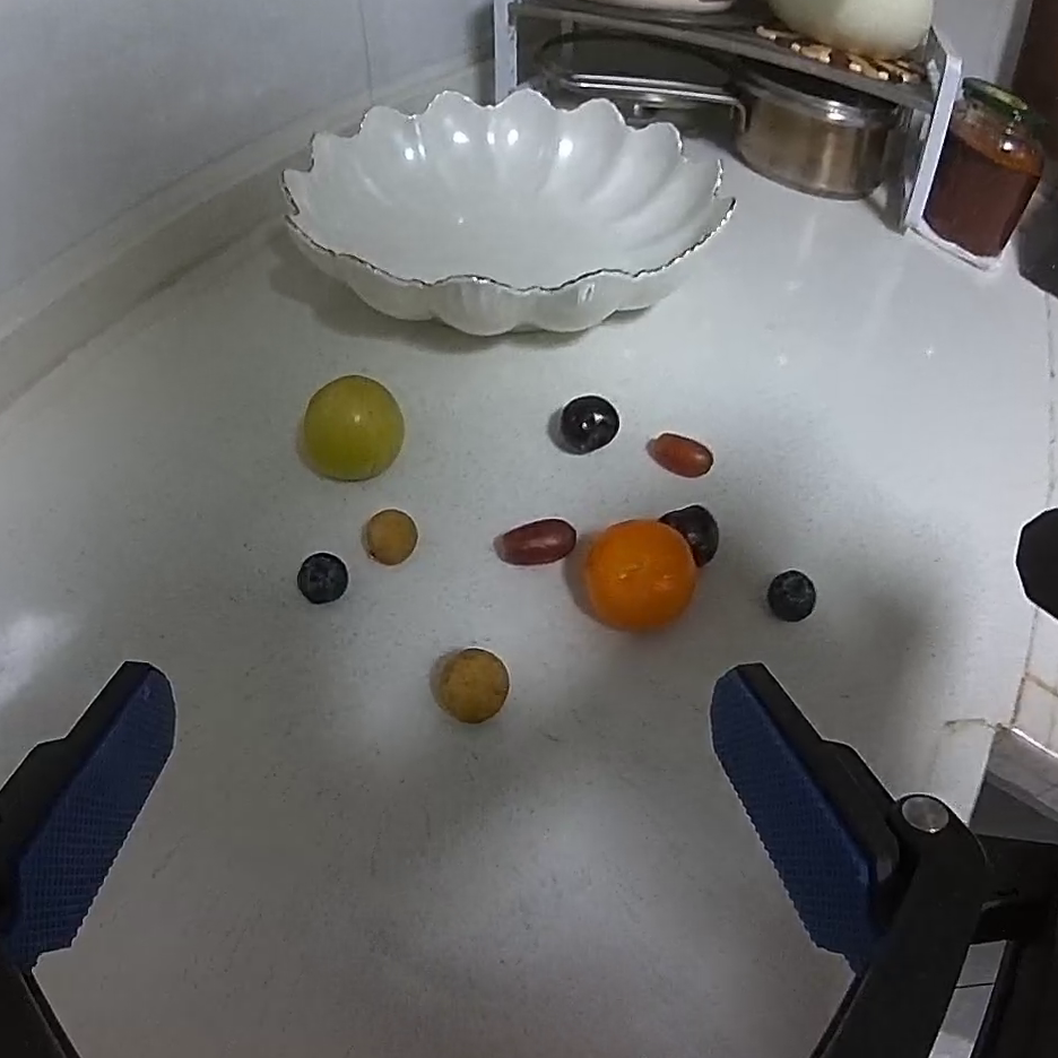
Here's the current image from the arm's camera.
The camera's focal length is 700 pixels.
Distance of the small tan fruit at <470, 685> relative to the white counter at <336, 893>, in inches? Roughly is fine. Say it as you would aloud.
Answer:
Four inches.
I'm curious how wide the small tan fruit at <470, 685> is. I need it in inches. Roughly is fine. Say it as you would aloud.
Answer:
One inch.
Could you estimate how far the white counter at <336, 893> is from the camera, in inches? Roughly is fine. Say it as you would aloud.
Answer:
Eight inches.
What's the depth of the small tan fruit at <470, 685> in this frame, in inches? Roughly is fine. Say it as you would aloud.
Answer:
Ten inches.
